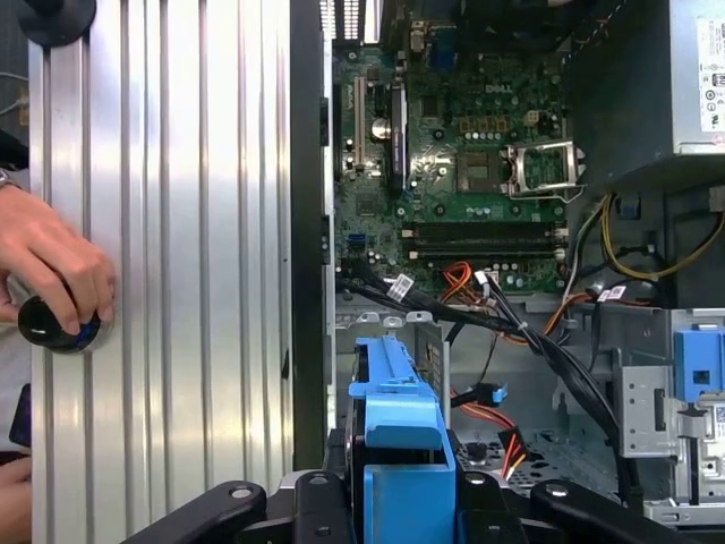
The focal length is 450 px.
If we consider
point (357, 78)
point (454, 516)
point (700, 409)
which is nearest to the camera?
point (454, 516)

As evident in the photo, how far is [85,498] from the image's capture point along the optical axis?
1.470ft

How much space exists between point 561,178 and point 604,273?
0.348 ft

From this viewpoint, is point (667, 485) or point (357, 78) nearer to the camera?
point (667, 485)

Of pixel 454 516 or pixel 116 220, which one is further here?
pixel 116 220

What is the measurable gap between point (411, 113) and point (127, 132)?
0.947 feet

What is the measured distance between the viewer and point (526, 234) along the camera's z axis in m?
0.433

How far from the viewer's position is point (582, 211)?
45.4cm

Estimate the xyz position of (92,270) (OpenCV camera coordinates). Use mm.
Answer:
(-246, -6, 410)

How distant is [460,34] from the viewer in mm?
394

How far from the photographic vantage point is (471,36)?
38.7cm

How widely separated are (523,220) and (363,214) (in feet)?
0.521

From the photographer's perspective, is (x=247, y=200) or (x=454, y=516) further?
(x=247, y=200)

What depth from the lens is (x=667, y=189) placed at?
427 mm

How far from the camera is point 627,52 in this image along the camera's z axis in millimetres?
355

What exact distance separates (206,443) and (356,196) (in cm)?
29.2

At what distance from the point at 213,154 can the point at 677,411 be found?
45.0 centimetres

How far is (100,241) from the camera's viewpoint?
1.486ft

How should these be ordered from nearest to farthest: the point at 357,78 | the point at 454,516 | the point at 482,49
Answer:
the point at 454,516 → the point at 482,49 → the point at 357,78

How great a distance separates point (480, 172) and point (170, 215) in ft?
1.032

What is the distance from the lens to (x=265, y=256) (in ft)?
1.507

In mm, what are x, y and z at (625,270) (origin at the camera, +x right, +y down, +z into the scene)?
(245, -6, 411)

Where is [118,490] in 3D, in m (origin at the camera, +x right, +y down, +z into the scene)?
(-0.244, 0.215, 0.449)
